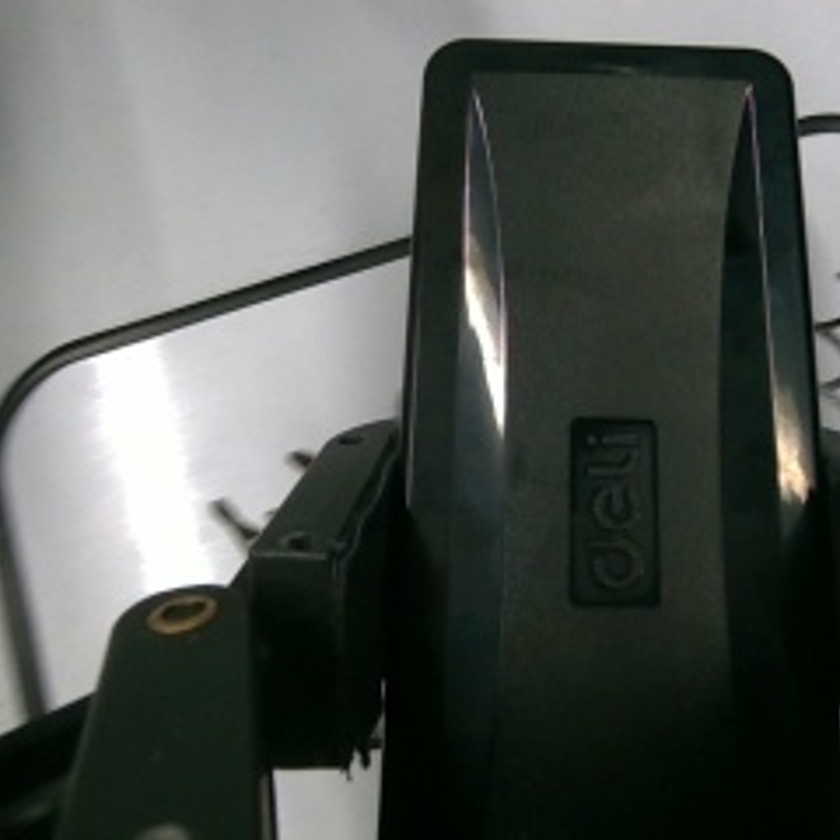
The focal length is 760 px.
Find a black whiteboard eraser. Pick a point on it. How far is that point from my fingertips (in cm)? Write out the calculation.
Where the fingertips would meet: at (576, 464), depth ≈ 11.2 cm
Black whiteboard eraser: at (600, 456), depth ≈ 7.8 cm
Forward = object depth - fingertip depth = 7.8 - 11.2 = -3.4 cm
Right of the fingertips ≈ 0.0 cm
Down from the fingertips ≈ -0.3 cm
Straight-line distance = √(forward² + right² + down²) = √((-3.4)² + 0.0² + (-0.3)²) = 3.4 cm
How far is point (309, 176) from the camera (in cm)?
13.0
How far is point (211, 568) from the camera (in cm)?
11.0
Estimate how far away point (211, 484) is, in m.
0.114
